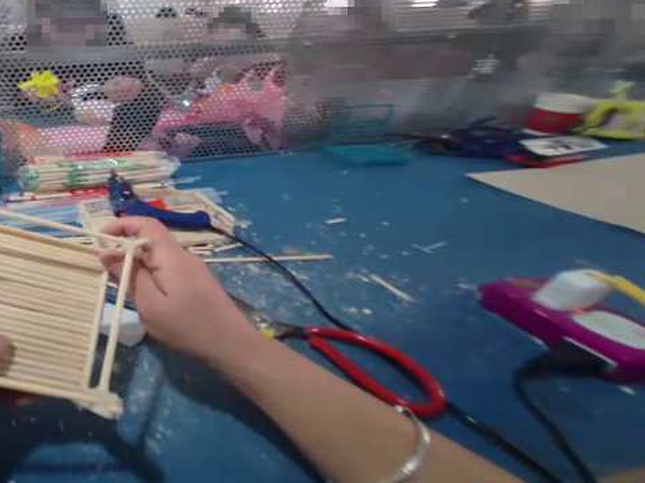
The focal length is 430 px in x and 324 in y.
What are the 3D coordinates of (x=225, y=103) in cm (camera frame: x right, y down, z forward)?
(-13.7, -33.9, 86.0)

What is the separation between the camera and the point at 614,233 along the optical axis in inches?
29.87

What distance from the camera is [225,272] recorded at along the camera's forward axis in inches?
19.47

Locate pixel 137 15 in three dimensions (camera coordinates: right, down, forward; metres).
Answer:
(-1.175, -2.414, 3.129)

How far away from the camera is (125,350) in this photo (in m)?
0.360

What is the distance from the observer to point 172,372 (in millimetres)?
362

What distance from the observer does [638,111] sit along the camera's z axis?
1.157 metres

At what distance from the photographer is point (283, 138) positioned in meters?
0.863

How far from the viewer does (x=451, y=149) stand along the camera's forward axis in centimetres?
97.8

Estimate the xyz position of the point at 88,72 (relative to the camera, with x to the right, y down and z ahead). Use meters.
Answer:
(-0.466, -0.521, 0.903)

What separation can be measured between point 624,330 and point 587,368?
2.01 inches

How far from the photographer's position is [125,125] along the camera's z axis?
69.6 centimetres

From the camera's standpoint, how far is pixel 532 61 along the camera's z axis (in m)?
1.813
